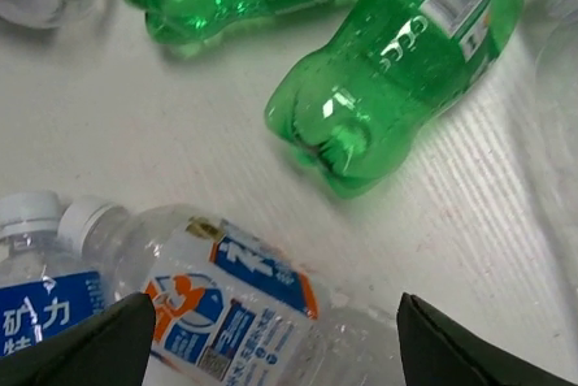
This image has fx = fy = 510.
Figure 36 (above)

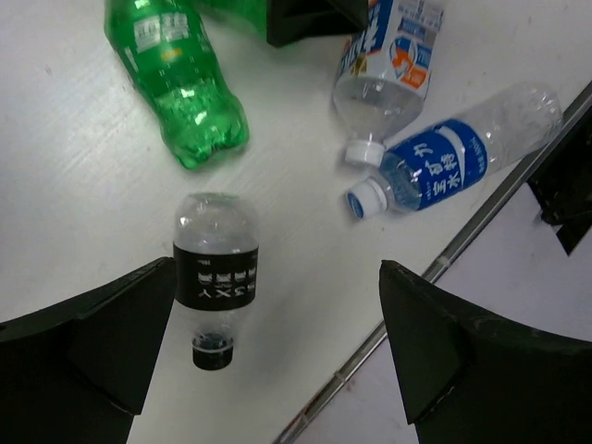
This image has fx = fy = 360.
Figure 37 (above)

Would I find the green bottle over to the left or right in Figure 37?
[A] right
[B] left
B
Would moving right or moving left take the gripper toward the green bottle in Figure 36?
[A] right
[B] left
A
